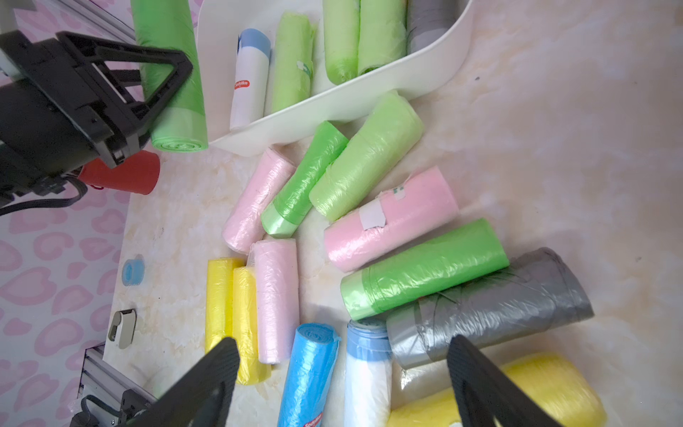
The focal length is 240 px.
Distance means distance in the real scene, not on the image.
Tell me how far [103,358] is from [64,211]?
12.51 inches

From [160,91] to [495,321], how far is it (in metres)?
0.316

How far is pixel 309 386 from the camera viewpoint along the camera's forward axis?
0.250 metres

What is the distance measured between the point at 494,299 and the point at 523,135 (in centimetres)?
14.4

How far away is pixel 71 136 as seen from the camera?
0.523 ft

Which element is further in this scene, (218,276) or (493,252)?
(218,276)

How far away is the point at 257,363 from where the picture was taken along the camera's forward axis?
290 mm

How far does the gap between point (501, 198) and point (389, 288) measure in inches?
5.15

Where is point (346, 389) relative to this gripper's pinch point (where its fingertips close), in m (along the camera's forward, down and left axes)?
(0.138, 0.108, -0.008)

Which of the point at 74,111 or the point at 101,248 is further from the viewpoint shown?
the point at 101,248

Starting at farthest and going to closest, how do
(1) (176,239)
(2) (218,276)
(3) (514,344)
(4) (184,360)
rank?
(1) (176,239), (4) (184,360), (2) (218,276), (3) (514,344)

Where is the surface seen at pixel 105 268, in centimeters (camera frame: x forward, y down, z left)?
(59.9, 12.6, 58.4)

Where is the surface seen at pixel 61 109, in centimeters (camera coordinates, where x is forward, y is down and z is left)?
(15.2, -6.2, 17.6)

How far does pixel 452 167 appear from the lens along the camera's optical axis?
24.7 centimetres

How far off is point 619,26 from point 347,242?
0.947 feet

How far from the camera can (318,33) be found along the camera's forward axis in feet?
1.160

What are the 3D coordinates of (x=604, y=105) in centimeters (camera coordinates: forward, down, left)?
(19.8, -8.4, -22.2)

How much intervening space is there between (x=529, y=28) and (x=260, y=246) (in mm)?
349

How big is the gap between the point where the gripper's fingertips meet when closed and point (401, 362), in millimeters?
147

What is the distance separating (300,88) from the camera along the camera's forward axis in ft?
1.006

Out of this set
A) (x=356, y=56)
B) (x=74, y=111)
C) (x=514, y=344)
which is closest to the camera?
(x=74, y=111)

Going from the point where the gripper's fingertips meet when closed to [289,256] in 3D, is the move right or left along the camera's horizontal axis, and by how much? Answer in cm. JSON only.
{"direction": "left", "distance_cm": 6.1}

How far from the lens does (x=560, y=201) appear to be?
0.204m

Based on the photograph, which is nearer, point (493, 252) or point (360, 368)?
point (493, 252)

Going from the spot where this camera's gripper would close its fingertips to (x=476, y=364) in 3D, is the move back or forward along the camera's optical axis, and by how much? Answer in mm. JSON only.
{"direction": "back", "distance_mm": 19}

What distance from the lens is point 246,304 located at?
0.986 feet

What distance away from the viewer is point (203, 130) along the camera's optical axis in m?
0.229
